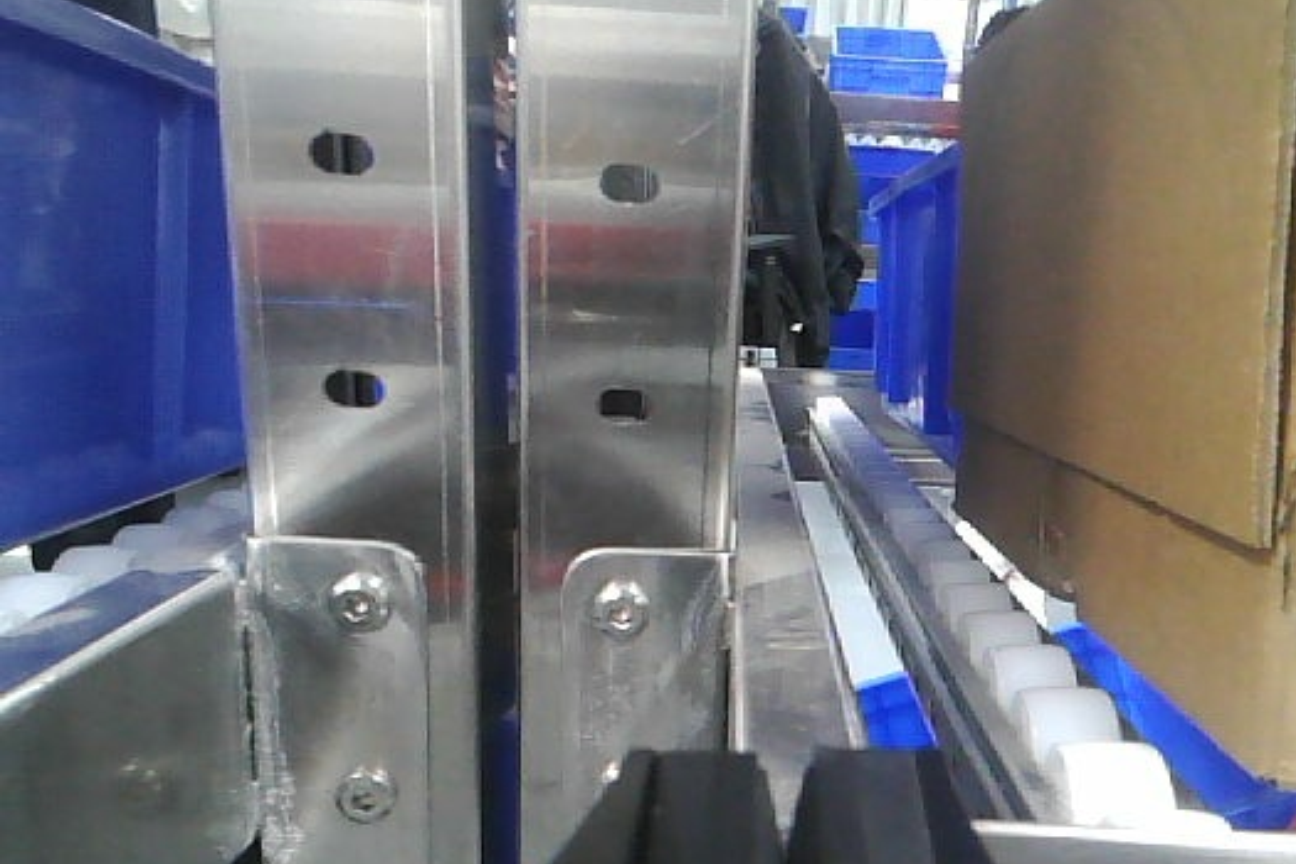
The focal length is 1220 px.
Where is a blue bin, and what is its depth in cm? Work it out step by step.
Location: (102, 260)
Opposite edges: (122, 25), (122, 509)
Size in pixels = 509 - 25 = 484 px
Real size: about 17.2 cm
Depth = focal length * real size / size in pixels = 1220 * 17.2 / 484 = 43.4 cm
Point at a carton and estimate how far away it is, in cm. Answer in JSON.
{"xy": [1188, 260], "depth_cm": 29.4}
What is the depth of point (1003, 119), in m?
0.478
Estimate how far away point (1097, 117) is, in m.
0.359
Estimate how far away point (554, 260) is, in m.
0.267
